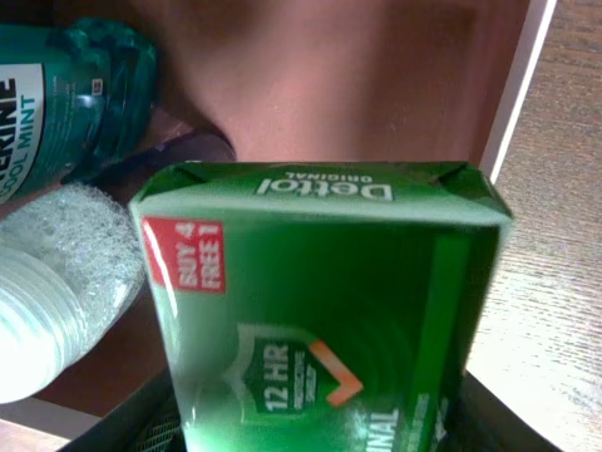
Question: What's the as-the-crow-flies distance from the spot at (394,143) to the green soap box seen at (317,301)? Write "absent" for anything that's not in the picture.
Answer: about 5.9 in

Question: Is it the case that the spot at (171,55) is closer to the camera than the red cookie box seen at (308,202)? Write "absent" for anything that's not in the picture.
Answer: absent

